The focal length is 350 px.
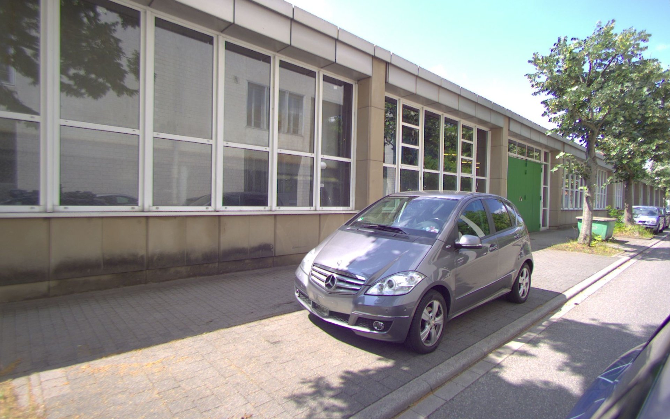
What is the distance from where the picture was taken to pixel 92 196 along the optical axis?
5033 mm

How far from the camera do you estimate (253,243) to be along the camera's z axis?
6.65 metres

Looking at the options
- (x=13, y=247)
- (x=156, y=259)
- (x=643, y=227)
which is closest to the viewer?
(x=13, y=247)

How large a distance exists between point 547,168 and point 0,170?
22293 millimetres

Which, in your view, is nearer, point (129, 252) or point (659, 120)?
point (129, 252)

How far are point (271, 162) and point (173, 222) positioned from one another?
223 cm

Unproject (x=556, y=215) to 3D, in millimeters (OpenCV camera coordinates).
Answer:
(12260, 509, 18777)

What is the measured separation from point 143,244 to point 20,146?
2.05m

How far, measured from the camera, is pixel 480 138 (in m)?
14.3

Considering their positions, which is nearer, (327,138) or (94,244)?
(94,244)

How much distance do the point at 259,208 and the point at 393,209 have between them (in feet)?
10.5

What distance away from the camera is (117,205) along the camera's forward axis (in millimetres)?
5242

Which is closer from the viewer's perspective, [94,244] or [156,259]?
[94,244]

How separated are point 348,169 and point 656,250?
10895mm

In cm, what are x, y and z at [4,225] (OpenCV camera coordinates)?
(-407, 24, 431)

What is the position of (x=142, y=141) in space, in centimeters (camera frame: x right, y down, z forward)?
(-296, -97, 545)

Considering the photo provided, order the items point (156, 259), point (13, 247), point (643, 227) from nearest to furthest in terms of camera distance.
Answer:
point (13, 247) → point (156, 259) → point (643, 227)

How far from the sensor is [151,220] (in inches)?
213

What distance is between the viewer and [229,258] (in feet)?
20.7

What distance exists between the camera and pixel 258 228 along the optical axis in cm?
669

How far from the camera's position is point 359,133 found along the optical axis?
8.51 m

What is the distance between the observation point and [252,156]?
23.7 feet

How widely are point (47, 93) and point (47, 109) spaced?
0.20 metres
